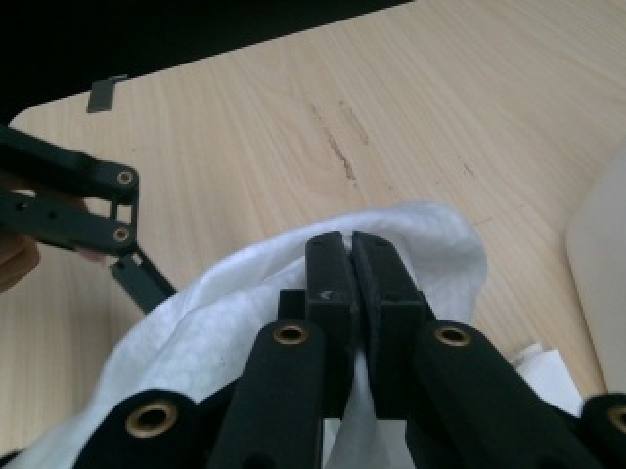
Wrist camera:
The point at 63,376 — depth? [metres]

Around 0.247 metres.

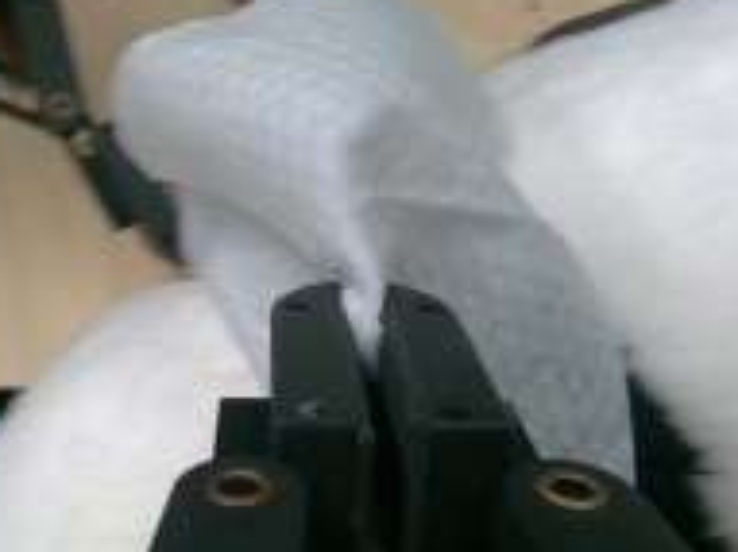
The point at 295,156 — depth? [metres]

Around 0.098 metres.

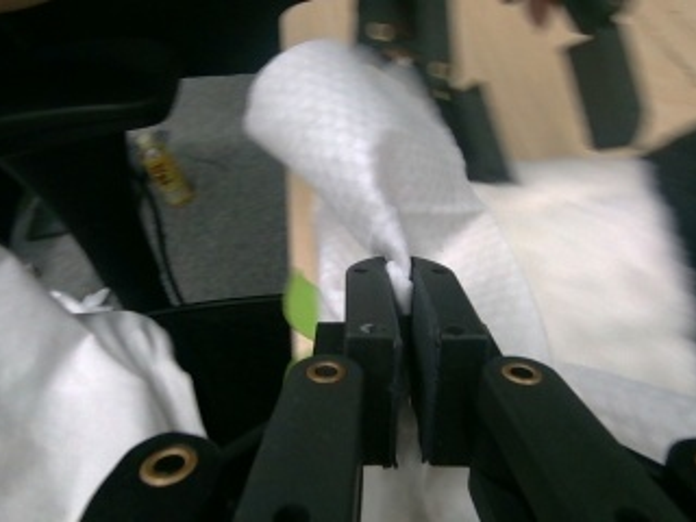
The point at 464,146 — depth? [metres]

Around 0.152 metres.

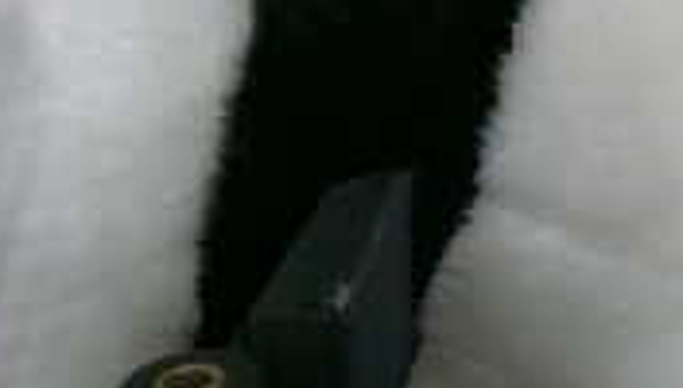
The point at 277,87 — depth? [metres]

Around 0.117 metres.

